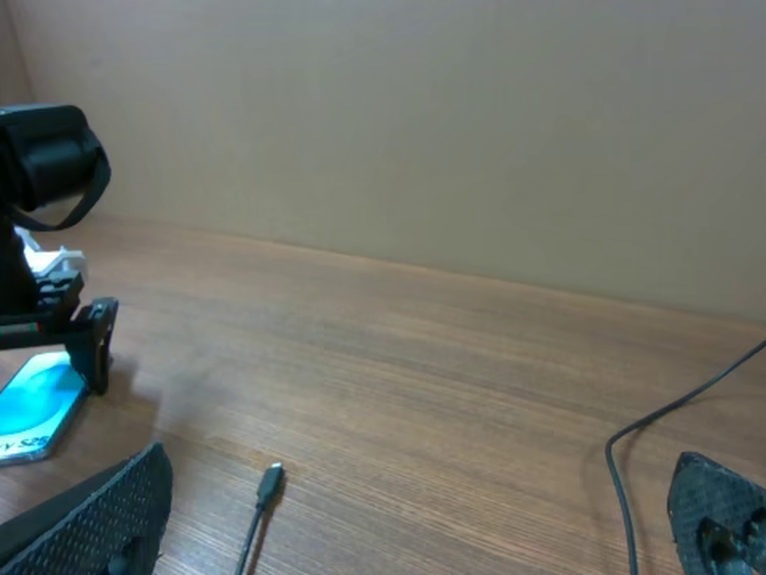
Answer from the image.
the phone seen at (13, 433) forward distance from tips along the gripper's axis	21.9 centimetres
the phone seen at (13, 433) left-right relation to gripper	left
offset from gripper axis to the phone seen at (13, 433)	left by 29.6 centimetres, then down by 17.9 centimetres
